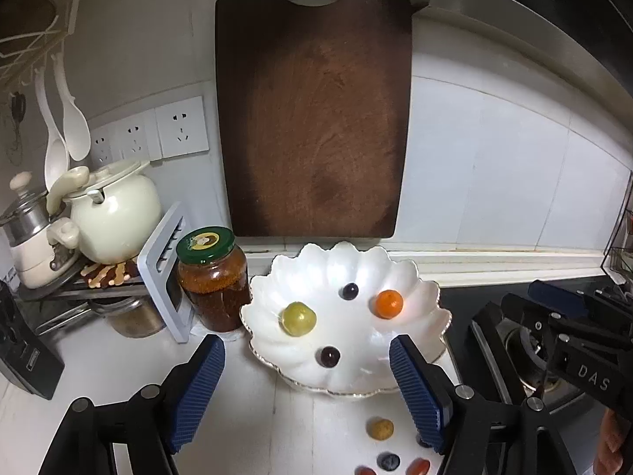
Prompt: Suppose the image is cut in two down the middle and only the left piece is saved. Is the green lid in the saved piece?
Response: yes

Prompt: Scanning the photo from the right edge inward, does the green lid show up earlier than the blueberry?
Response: no

